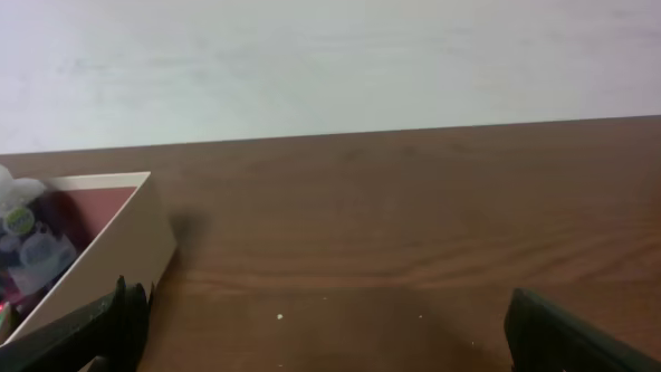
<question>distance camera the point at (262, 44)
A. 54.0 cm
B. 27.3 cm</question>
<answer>A</answer>
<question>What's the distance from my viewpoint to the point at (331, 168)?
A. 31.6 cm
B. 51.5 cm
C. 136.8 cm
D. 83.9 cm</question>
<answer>B</answer>
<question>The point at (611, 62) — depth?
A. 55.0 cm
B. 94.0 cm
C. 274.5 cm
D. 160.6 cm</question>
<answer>A</answer>
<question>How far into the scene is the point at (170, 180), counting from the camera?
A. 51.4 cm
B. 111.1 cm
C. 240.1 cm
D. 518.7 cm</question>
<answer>A</answer>
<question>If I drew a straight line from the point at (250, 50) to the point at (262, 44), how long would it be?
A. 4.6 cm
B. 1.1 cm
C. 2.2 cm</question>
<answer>C</answer>
